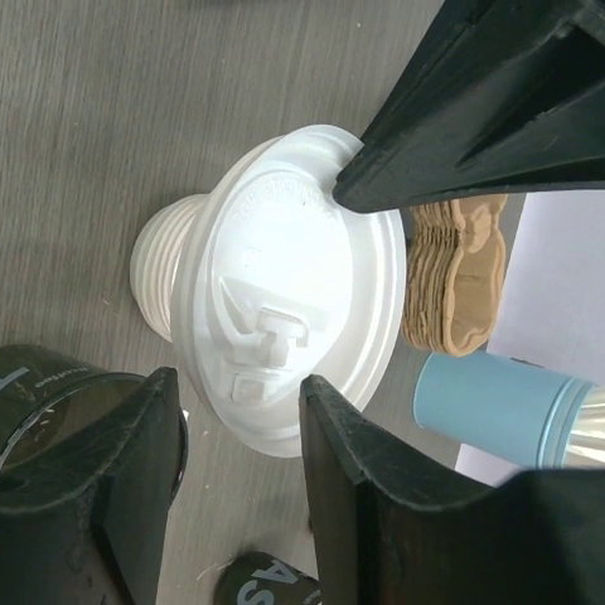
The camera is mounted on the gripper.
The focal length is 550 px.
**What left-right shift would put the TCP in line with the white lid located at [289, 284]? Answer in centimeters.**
1.6 centimeters right

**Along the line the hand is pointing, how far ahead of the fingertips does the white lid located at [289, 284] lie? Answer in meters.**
0.030 meters

